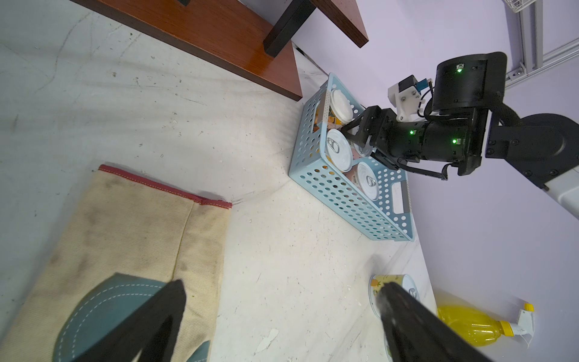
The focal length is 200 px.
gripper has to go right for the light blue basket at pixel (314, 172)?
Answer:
Yep
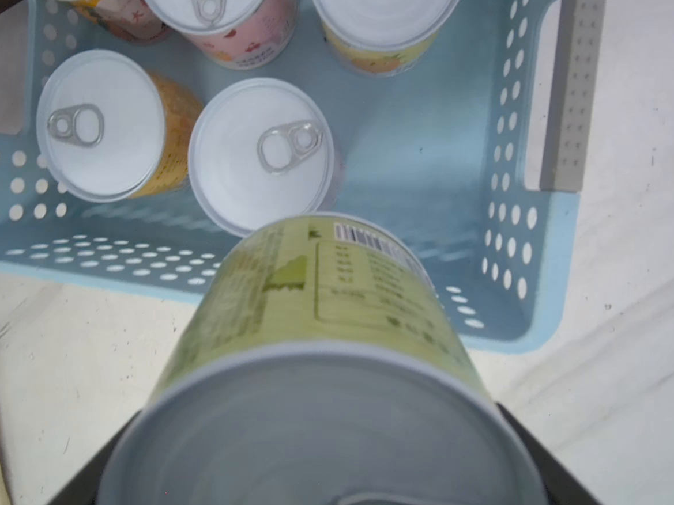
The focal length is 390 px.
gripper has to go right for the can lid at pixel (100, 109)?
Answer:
Nope
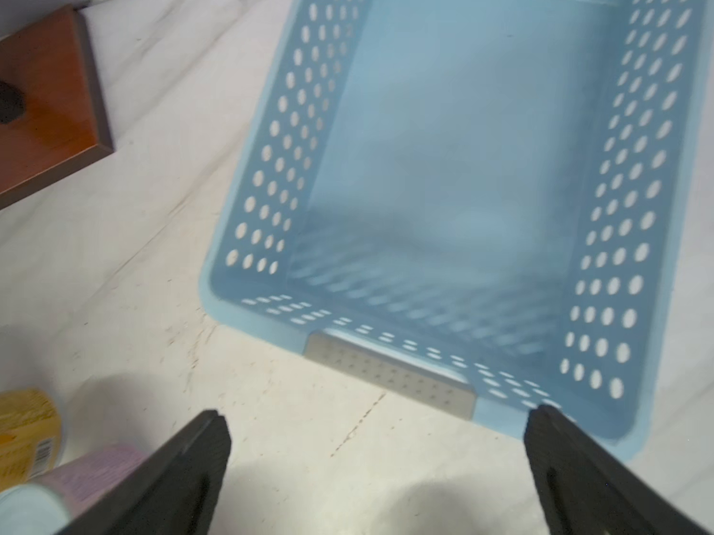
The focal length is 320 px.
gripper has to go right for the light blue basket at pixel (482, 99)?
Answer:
Yep
